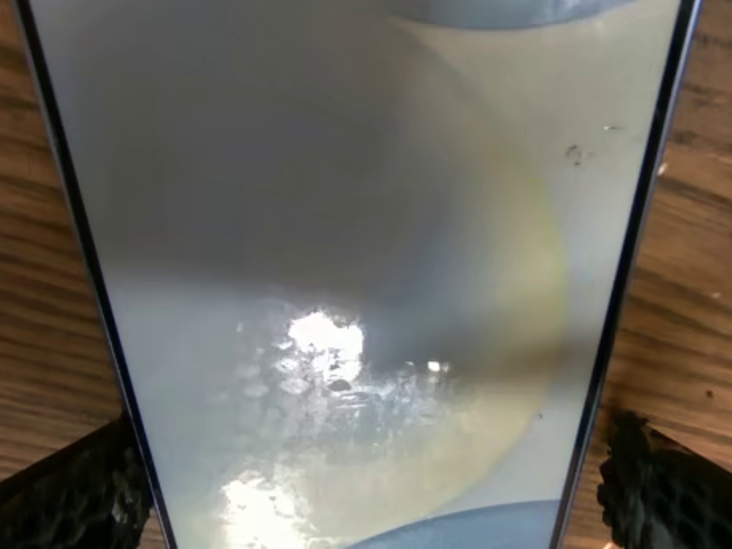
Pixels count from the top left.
Query: how to center the jaws on the phone near 357,143? left or right, up or down, how much
Report lengths in m.
Result: 0.003 m left, then 0.056 m up
